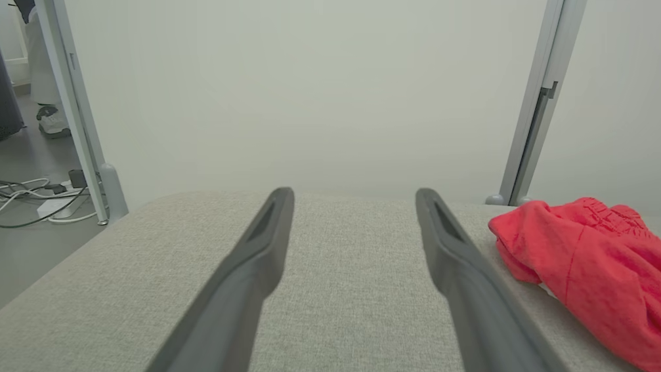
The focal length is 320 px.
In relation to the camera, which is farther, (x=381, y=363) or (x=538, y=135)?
(x=538, y=135)

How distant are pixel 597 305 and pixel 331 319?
19.8 cm

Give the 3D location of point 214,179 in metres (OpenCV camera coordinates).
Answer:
(-0.289, -0.017, 0.849)

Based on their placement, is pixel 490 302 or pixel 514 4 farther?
pixel 514 4

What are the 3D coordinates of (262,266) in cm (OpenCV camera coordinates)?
(-1.6, 1.9, 7.9)

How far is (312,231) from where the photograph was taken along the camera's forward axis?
381mm

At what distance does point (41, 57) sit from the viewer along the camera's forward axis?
1713mm

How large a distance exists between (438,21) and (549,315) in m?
0.541

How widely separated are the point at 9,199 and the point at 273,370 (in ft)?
5.102

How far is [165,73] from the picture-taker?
74.1 centimetres

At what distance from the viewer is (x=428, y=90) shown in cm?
64.7

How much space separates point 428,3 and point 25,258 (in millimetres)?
1304

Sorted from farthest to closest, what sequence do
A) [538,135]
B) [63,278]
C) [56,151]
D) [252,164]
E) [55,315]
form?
[56,151] > [252,164] > [538,135] > [63,278] > [55,315]

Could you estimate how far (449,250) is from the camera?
7.6cm

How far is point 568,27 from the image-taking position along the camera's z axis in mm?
547

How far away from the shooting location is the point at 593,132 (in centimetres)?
62.2

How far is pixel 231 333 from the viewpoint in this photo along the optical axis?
6.5cm

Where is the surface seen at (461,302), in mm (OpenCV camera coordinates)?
(29, 25, 68)

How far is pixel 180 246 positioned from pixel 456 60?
0.572 m

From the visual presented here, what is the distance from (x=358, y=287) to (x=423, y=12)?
53.3cm

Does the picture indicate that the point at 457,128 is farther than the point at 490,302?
Yes

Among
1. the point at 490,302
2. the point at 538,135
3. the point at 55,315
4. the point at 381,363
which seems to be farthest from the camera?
the point at 538,135

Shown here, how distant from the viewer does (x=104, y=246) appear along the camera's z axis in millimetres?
386
